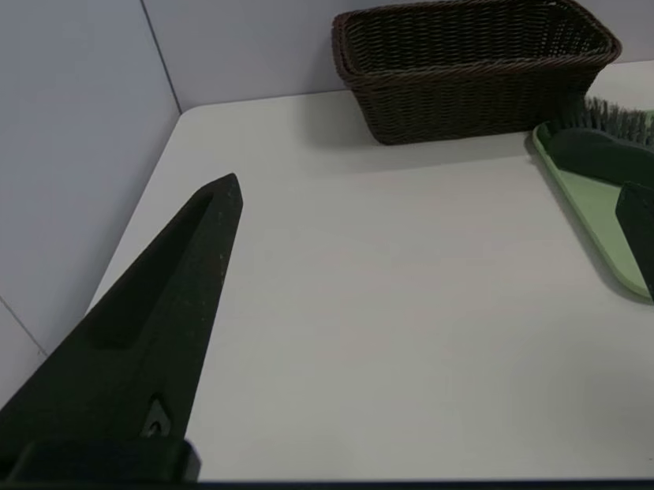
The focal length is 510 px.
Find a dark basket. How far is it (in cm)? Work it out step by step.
Position in the image: (458, 69)
Endpoints: (342, 79), (619, 53)
Size in the image = √((619 - 342)² + (79 - 53)²) = 278 px
True size ≈ 27.4 cm
Distance = focal length × true size / size in the image = 510 × 27.4 / 278 = 50.3 cm
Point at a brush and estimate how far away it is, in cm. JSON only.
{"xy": [613, 144], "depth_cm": 47.2}
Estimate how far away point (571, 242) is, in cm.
43.6
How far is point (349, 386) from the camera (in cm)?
34.2
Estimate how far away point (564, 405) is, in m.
0.320
